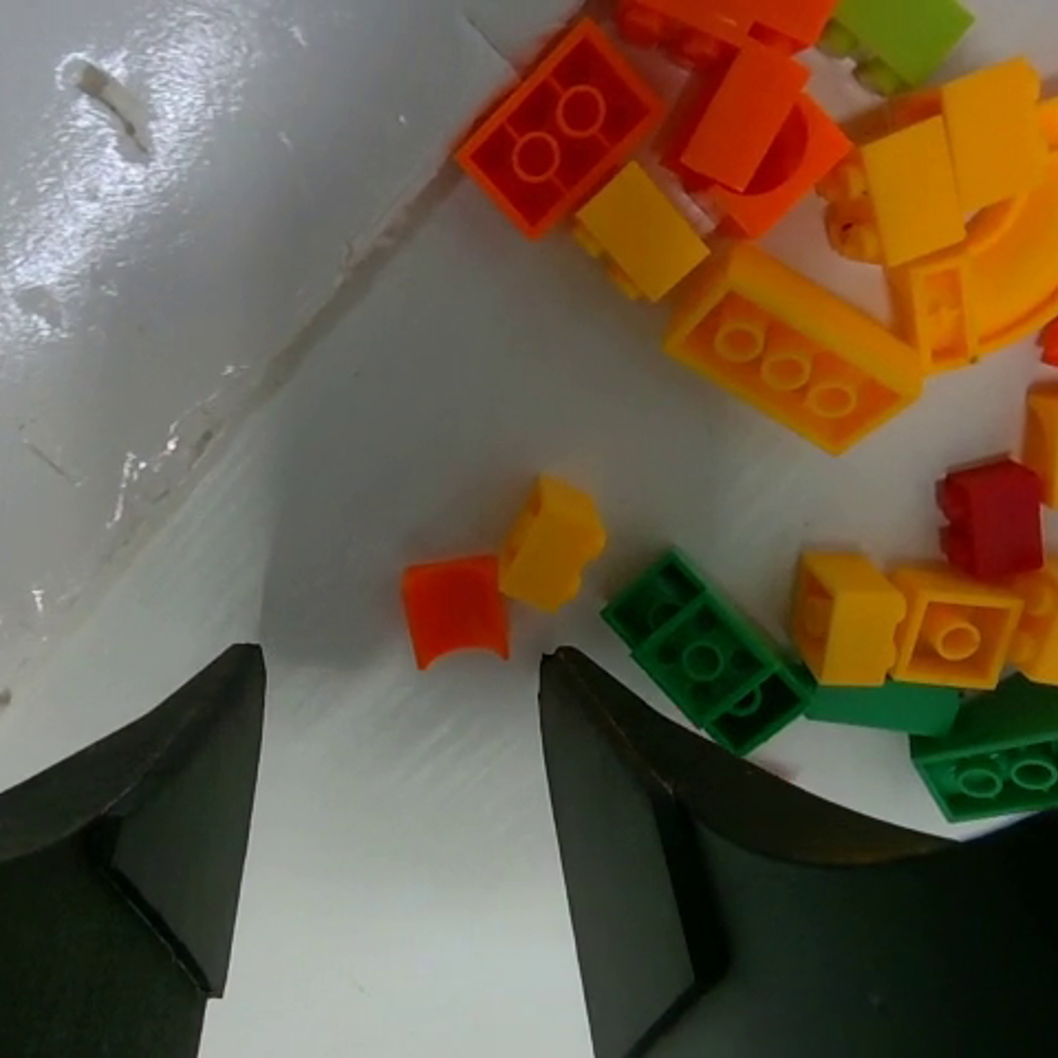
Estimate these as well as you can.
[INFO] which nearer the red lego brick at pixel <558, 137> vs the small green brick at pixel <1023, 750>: the red lego brick
